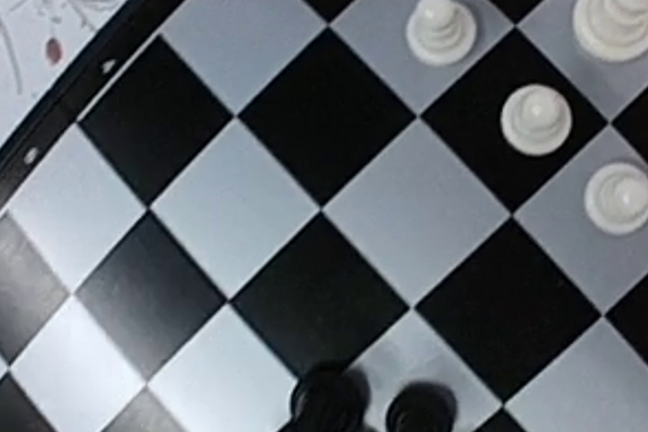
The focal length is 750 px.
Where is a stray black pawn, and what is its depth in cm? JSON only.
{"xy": [419, 424], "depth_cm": 17.0}
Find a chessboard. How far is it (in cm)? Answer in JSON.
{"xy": [247, 199], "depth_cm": 17.9}
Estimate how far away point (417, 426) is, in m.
0.170
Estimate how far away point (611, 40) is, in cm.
15.8
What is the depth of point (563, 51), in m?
0.167
